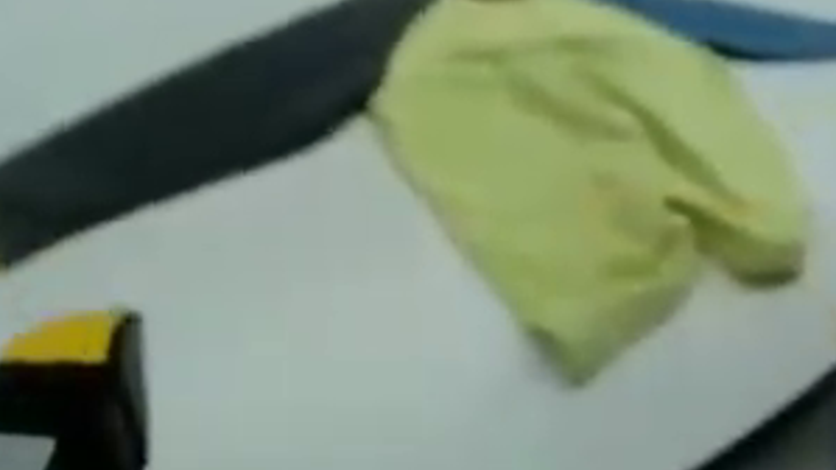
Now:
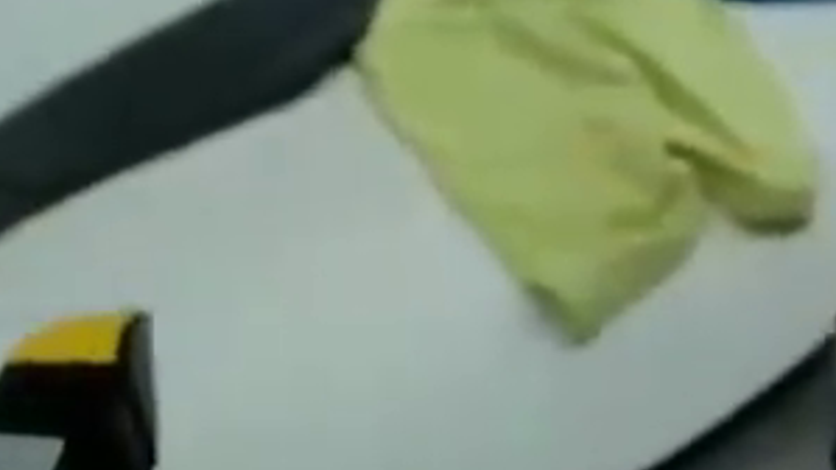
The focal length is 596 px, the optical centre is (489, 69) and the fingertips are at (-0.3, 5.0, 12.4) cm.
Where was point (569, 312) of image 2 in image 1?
[567, 354]
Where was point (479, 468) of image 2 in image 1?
out of view
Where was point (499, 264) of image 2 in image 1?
[504, 309]
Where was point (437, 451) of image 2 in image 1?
out of view
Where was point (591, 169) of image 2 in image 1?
[595, 222]
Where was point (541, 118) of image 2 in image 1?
[549, 172]
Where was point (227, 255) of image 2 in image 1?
[240, 291]
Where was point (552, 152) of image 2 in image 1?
[559, 205]
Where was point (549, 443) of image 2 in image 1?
out of view
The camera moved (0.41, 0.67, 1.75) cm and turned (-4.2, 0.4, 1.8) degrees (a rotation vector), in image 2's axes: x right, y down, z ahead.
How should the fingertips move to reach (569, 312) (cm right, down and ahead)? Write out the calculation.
Match in image 1: (567, 354)
Lens distortion: too large to triangulate
Depth by eye ~ 28.8 cm
Right of the camera ~ 4.2 cm
Down from the camera ~ 12.5 cm
From the fingertips = (right, down, depth) - fingertips = (4.2, 12.5, 28.8) - (-0.3, 5.0, 12.4) = (4.5, 7.5, 16.4) cm
Between the fingers? no
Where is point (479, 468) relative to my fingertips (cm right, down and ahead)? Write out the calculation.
Match in image 1: out of view, so can't triangulate
Depth by eye ~ 22.1 cm
Right of the camera ~ -0.4 cm
Down from the camera ~ 17.7 cm
From the fingertips = (right, down, depth) - fingertips = (-0.4, 17.7, 22.1) - (-0.3, 5.0, 12.4) = (-0.1, 12.7, 9.7) cm
Between the fingers? no
